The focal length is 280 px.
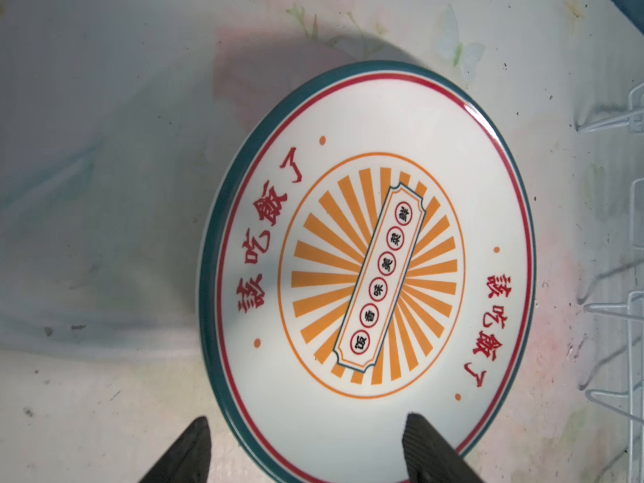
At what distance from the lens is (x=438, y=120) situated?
165 mm

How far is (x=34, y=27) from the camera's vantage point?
100 mm

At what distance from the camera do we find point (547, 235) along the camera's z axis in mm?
248

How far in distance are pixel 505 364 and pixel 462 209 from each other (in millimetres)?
101

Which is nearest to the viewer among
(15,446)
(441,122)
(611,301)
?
(15,446)

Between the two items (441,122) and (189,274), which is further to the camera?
(441,122)

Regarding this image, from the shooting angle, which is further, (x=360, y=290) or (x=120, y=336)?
(x=360, y=290)

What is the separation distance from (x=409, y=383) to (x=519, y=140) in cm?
18.9

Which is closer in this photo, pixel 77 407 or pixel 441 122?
pixel 77 407

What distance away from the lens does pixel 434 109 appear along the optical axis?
0.530 ft

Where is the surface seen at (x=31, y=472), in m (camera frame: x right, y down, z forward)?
(-0.111, 0.082, 0.097)

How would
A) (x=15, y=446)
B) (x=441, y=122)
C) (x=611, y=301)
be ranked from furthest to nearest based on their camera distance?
(x=611, y=301)
(x=441, y=122)
(x=15, y=446)

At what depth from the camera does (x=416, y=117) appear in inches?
6.26

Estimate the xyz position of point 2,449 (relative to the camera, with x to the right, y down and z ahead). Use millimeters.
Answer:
(-117, 71, 94)

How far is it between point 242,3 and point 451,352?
0.696 feet

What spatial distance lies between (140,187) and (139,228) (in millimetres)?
16

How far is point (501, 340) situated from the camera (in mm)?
204

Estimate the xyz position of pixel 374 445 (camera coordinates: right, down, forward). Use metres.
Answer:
(0.028, 0.103, 0.150)

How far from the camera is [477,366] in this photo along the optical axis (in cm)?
18.5

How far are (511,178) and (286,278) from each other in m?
0.155

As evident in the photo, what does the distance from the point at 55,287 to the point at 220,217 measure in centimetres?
6.6

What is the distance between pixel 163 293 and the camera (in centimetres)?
11.8

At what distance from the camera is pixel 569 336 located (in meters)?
0.269
